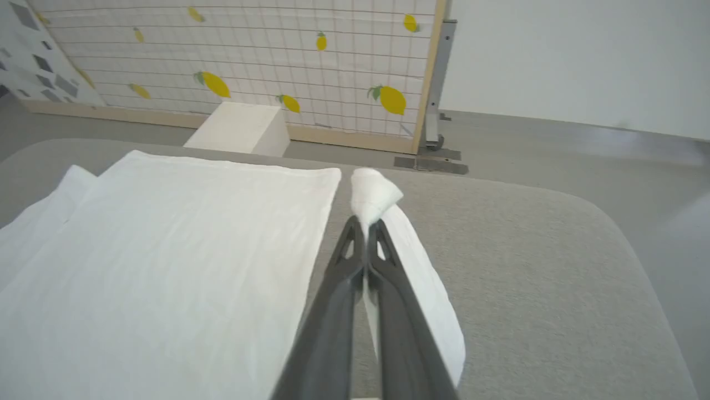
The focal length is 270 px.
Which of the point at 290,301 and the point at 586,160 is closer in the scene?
the point at 290,301

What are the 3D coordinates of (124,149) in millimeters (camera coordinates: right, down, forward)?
(-422, -92, 483)

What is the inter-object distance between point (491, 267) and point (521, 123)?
90.0 centimetres

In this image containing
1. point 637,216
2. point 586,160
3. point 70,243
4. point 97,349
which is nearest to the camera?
point 97,349

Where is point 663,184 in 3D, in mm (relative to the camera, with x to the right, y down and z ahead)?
(1027, -55, 865)

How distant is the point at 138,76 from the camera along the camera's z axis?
0.952m

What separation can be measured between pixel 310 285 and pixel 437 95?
88.7 centimetres

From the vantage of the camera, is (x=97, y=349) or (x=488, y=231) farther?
(x=488, y=231)

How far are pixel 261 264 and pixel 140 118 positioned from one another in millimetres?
1219

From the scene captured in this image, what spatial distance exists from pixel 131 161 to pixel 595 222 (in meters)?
0.710

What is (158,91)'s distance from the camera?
99.3 cm

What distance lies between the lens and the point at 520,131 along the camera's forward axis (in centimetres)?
102.6

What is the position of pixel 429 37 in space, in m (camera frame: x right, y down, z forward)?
(0.183, -0.407, 0.675)

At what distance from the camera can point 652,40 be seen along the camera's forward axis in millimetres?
713

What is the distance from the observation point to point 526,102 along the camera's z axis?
936 mm

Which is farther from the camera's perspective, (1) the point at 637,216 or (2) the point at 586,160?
(2) the point at 586,160

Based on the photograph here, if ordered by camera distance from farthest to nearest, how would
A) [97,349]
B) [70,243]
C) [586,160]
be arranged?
[586,160], [70,243], [97,349]

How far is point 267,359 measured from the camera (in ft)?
0.804

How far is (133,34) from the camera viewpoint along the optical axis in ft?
2.708

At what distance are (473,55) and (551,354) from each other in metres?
0.871

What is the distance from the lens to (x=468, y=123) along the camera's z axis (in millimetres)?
1047

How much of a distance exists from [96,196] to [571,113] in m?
1.293

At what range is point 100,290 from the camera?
0.292 metres
